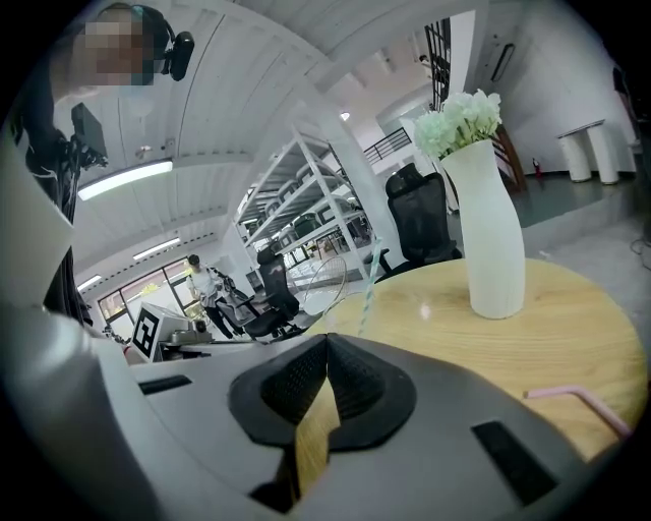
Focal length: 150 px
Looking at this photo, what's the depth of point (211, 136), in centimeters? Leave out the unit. 144.3
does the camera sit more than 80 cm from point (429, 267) No
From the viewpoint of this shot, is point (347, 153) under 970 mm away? No
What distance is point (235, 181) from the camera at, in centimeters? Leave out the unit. 275.8
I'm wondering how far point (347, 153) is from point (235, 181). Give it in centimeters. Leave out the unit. 258.6
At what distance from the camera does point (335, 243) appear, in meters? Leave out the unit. 4.914
